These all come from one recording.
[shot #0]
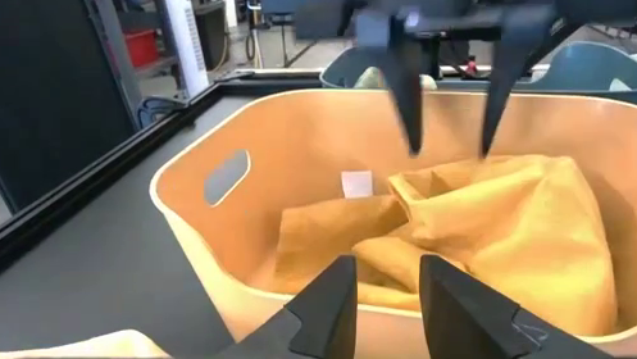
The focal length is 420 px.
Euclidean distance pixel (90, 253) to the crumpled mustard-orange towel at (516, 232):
35 cm.
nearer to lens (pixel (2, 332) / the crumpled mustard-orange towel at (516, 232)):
The crumpled mustard-orange towel at (516, 232).
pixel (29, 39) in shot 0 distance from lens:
152 cm.
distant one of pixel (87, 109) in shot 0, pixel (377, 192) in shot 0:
Pixel (87, 109) in shot 0.
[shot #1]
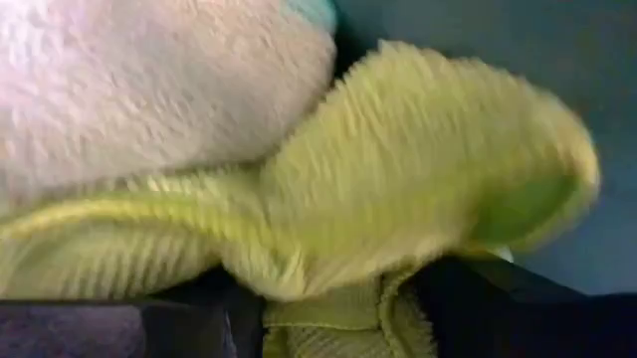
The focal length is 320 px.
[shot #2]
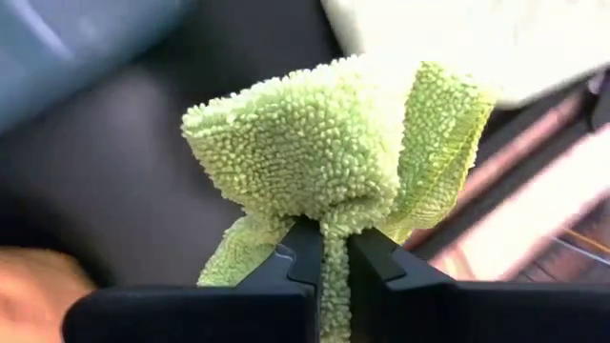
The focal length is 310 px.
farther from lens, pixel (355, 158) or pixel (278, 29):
Pixel (278, 29).
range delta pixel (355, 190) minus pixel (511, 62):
-20 cm.
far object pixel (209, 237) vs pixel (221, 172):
Pixel (209, 237).
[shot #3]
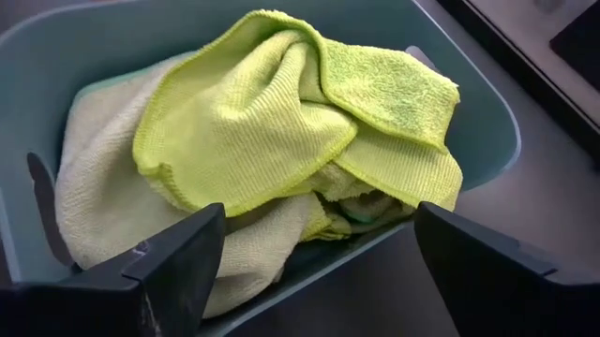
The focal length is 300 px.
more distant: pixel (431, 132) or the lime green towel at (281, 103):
Pixel (431, 132).
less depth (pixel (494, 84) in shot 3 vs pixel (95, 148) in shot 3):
Pixel (95, 148) in shot 3.
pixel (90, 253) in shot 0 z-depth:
38 cm.
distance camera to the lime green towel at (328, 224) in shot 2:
9 cm.
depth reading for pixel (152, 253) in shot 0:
37 cm.
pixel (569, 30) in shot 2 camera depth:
30 cm.
